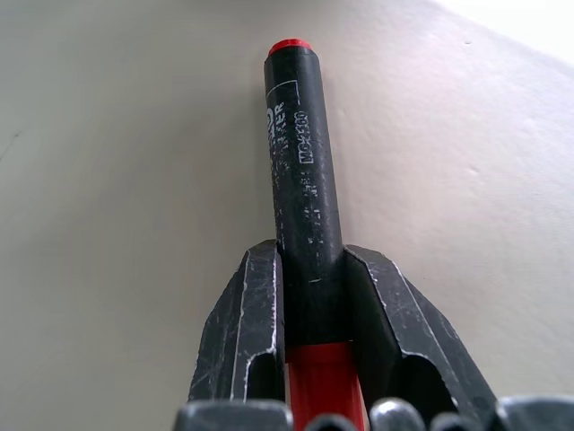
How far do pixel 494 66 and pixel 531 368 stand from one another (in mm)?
100

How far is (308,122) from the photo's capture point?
10.0 cm

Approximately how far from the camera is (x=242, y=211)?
111 millimetres

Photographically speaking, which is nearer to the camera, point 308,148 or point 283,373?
point 283,373

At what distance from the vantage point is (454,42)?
13.0 centimetres

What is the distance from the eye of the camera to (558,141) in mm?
114

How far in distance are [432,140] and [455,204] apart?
0.075ft

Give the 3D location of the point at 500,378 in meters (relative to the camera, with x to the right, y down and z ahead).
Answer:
(0.057, 0.042, 0.091)

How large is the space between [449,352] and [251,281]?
38mm

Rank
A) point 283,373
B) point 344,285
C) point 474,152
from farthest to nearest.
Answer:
point 474,152, point 344,285, point 283,373

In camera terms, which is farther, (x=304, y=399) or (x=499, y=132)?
(x=499, y=132)

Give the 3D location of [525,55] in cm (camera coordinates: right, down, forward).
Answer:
(8.8, -5.8, 12.7)

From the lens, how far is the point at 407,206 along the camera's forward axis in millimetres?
109

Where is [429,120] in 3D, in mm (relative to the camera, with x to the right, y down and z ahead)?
(50, -32, 119)

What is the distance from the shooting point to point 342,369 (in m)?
0.081

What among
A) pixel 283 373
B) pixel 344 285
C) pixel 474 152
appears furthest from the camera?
pixel 474 152

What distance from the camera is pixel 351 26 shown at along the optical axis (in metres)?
0.133

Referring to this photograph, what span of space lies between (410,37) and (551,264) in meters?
0.091

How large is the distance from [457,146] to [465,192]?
16 mm

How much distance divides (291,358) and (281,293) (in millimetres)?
19

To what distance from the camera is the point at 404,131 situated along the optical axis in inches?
4.63

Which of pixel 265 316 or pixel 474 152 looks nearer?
pixel 265 316

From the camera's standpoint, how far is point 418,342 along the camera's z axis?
6.0cm
